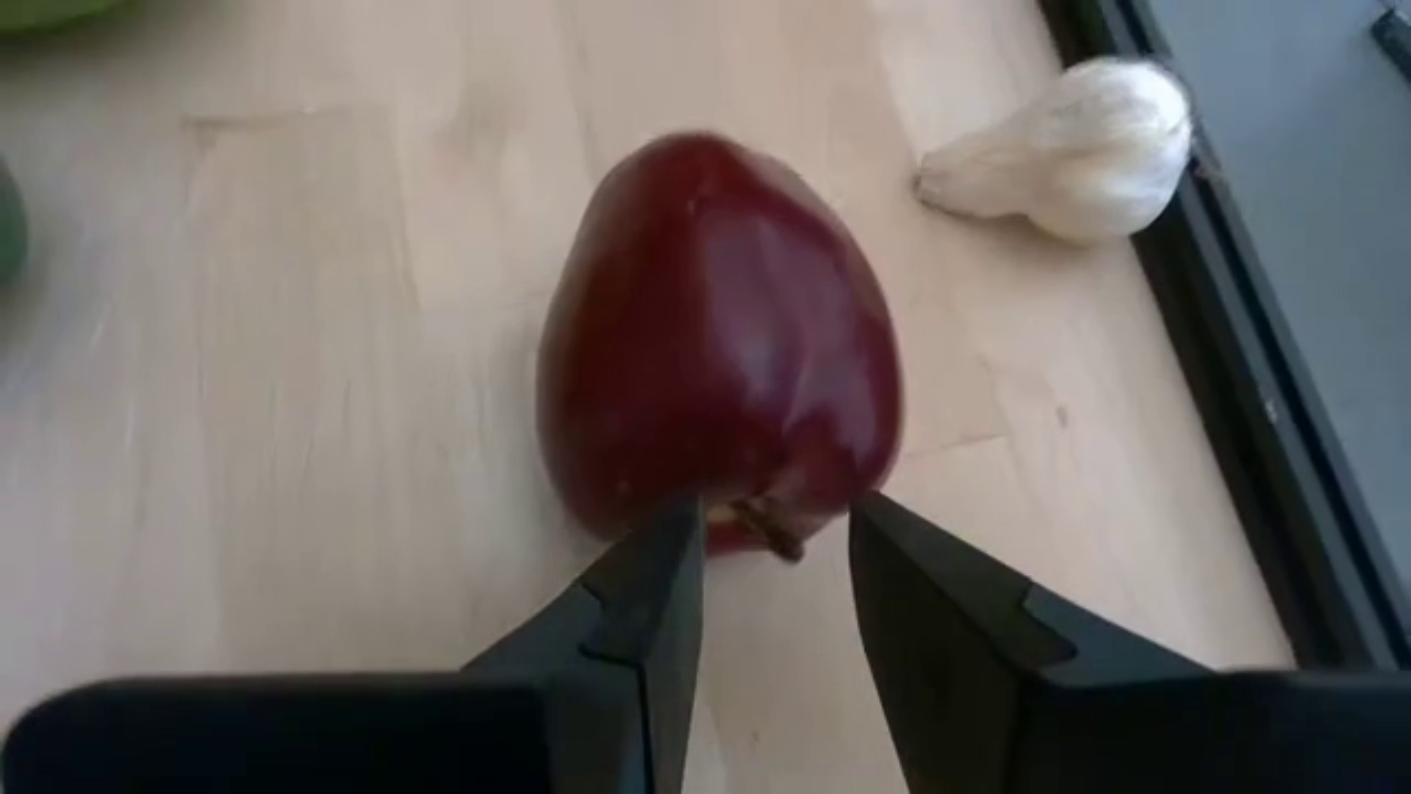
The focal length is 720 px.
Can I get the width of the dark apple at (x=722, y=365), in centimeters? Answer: roughly 6 cm
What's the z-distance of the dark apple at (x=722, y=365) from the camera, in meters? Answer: It's roughly 0.11 m from the lens.
